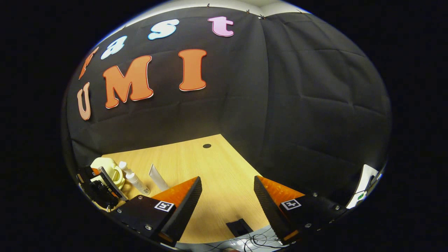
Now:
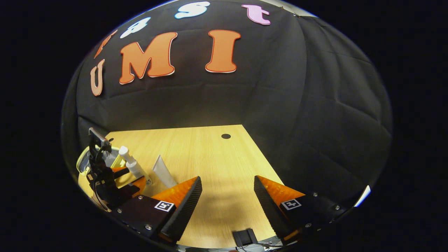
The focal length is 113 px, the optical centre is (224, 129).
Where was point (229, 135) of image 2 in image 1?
[210, 145]
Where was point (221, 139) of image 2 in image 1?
[203, 149]
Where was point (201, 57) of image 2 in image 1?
[175, 78]
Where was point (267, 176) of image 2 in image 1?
[248, 172]
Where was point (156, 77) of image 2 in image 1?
[138, 101]
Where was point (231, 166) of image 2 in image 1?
[215, 169]
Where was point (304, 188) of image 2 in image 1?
[294, 180]
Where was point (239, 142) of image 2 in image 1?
[219, 150]
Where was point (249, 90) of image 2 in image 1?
[220, 102]
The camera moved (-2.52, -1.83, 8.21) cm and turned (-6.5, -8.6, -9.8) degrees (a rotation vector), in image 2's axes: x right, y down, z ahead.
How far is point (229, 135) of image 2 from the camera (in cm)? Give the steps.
Match in image 1: (210, 145)
Lens distortion: small
With the camera's turn undone = (210, 145) rotated by (6.5, 8.6, 9.8) degrees = (226, 131)
Disparity in y = 131 − 135 = -4 px, too small to triangulate
Estimated depth ≈ 65.4 cm
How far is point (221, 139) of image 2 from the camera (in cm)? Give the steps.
Match in image 1: (203, 149)
Lens distortion: small
With the camera's turn undone = (203, 149) rotated by (6.5, 8.6, 9.8) degrees = (218, 133)
Disparity in y = 133 − 139 = -6 px, too small to triangulate
Estimated depth ≈ 62.1 cm
